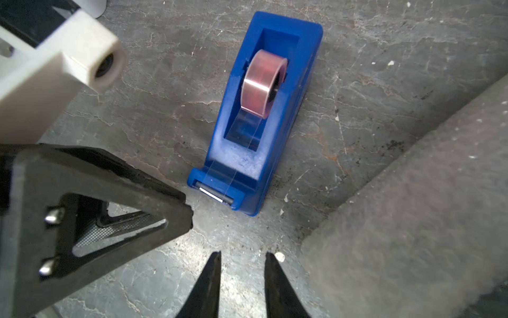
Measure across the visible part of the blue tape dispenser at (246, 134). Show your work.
Actual size ≈ 14.1 cm
Endpoints: (220, 202), (292, 18)
Apparent size = sqrt((292 - 220)^2 + (202 - 18)^2) = 198 px
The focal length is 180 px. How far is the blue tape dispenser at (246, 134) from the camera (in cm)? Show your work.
Distance = focal length * actual size / apparent size = 180 * 14.1 / 198 = 12.8 cm
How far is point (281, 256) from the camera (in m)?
0.169
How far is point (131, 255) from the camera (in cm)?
10.0
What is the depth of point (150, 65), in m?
0.239
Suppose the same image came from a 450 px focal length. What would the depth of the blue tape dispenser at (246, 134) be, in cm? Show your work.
Distance = focal length * actual size / apparent size = 450 * 14.1 / 198 = 32.0 cm
